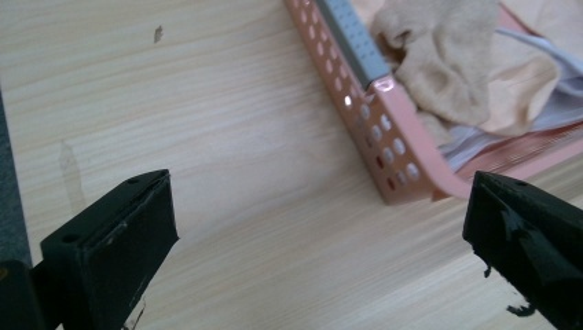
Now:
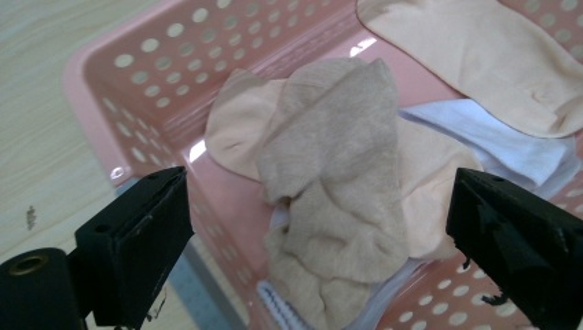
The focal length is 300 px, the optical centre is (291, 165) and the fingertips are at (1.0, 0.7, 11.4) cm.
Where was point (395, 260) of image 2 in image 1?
[481, 112]
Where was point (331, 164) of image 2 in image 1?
[446, 19]
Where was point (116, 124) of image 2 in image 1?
out of view
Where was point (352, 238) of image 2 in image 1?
[452, 80]
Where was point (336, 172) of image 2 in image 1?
[449, 25]
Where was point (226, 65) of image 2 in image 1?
out of view
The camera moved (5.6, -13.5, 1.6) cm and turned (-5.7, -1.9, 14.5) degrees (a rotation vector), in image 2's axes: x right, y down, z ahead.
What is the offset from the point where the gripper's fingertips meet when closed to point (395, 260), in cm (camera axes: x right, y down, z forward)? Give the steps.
Match in image 1: (481, 112)
Lens distortion: small
Corrected for the turn = (481, 112) rotated by (5.7, 1.9, -14.5) degrees = (477, 29)
Disparity in y = 29 − 260 = -231 px
Pixels from centre = 29 − 165 = -136 px
Depth = (focal length × move down − pixels from centre × move ahead) ÷ disparity = (300 × (-13.5) − (-136) × 1.6) ÷ (-231) = (-4050 − (-217.6)) ÷ (-231) = -3832.4 ÷ (-231) = 16.6 cm
Right of the camera = (x − centre x) × depth ÷ focal length = (395 − 291) × 16.6 ÷ 300 = 5.8 cm
Down from the camera = (y − centre y) × depth ÷ focal length = (260 − 165) × 16.6 ÷ 300 = 5.3 cm
From the fingertips = (right, down, depth) − fingertips = (5.8, 5.3, 16.6) − (1.0, 0.7, 11.4) = (4.8, 4.6, 5.2) cm
Between the fingers? no
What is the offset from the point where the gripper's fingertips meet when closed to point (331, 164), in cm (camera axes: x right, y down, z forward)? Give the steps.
Match in image 1: (446, 19)
Lens distortion: small
Corrected for the turn = (446, 19) rotated by (5.7, 1.9, -14.5) degrees = (420, -62)
Disparity in y = -62 − 164 = -226 px
Pixels from centre = -62 − 165 = -227 px
Depth = (focal length × move down − pixels from centre × move ahead) ÷ disparity = (300 × (-13.5) − (-227) × 1.6) ÷ (-226) = (-4050 − (-363.2)) ÷ (-226) = -3686.8 ÷ (-226) = 16.3 cm
Right of the camera = (x − centre x) × depth ÷ focal length = (331 − 291) × 16.3 ÷ 300 = 2.2 cm
Down from the camera = (y − centre y) × depth ÷ focal length = (164 − 165) × 16.3 ÷ 300 = -0.1 cm
From the fingertips = (right, down, depth) − fingertips = (2.2, -0.1, 16.3) − (1.0, 0.7, 11.4) = (1.2, -0.8, 4.9) cm
Between the fingers? no
